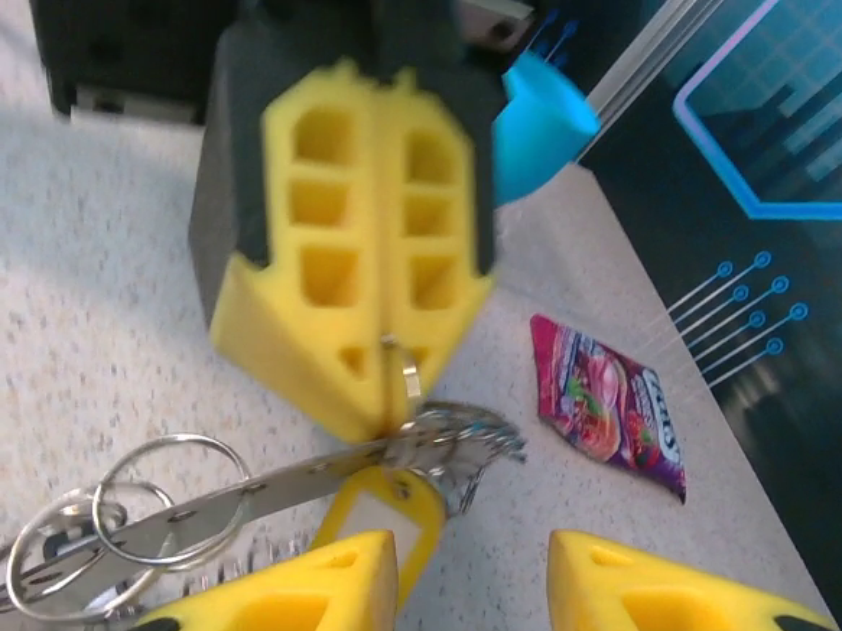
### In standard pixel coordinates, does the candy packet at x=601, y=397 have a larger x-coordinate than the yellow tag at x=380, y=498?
yes

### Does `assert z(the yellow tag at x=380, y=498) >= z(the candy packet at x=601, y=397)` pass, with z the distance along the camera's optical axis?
no

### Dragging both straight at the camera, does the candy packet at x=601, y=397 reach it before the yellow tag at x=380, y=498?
no

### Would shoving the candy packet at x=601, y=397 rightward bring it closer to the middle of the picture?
no

